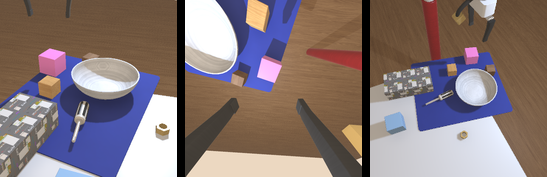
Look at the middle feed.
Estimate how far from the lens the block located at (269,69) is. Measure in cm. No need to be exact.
Approx. 18 centimeters.
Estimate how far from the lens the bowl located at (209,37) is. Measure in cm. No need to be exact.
Approx. 19 centimeters.
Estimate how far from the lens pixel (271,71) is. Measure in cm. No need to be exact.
Approx. 18 centimeters.
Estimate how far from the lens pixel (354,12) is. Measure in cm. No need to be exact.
Approx. 72 centimeters.
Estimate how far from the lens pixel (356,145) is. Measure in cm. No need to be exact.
Approx. 159 centimeters.
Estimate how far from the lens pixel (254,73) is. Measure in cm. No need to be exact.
Approx. 24 centimeters.
